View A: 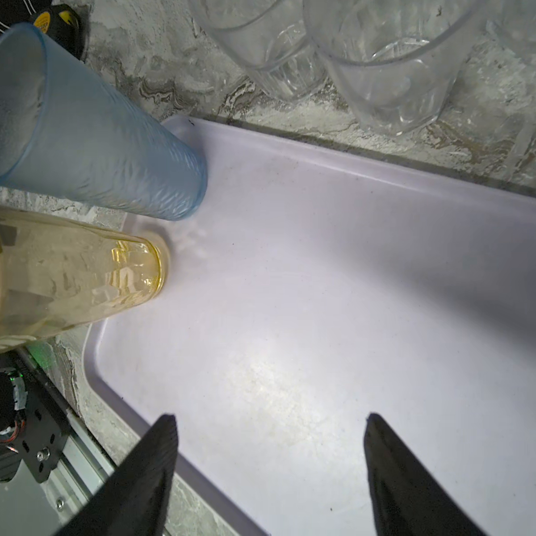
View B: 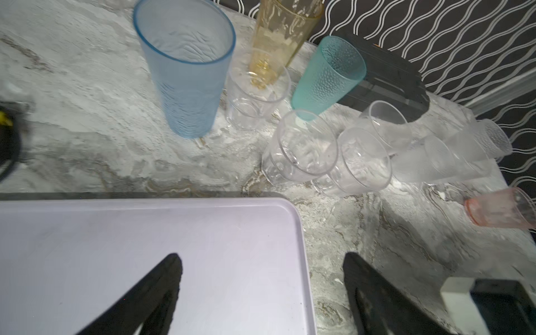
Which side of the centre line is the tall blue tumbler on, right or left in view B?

left

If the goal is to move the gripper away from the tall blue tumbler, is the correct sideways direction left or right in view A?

right

